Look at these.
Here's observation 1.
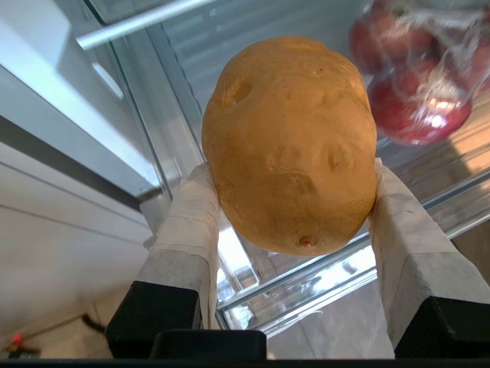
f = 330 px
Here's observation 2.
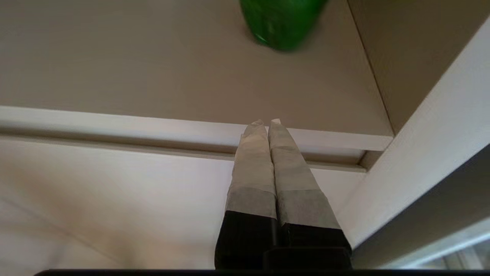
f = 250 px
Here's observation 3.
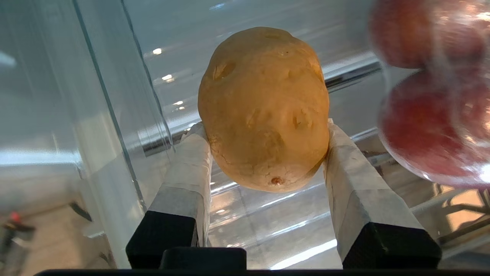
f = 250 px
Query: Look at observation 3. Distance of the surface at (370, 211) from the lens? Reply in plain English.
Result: 8.0 cm from the camera.
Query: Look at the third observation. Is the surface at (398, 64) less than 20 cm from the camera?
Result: Yes.
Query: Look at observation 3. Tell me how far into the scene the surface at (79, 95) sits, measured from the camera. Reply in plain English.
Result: I'd say 14.2 cm.
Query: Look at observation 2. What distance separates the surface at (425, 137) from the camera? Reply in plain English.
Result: 16.1 cm or so.
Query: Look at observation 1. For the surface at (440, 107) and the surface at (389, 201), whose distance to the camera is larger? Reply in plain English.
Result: The more distant is the surface at (440, 107).
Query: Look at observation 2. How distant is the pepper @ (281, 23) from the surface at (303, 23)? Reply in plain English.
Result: Around 1.9 cm.
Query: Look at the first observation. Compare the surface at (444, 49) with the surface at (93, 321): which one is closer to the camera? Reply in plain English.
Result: The surface at (444, 49) is nearer the lens.
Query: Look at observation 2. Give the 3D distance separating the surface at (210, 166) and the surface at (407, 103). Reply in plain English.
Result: Just about 14.5 cm.
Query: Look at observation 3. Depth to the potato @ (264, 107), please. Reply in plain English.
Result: It's roughly 10.5 cm from the lens.
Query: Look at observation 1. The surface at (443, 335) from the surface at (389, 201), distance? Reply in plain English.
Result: Best guess: 4.6 cm.
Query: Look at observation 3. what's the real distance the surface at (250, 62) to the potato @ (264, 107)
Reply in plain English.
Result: roughly 2.2 cm
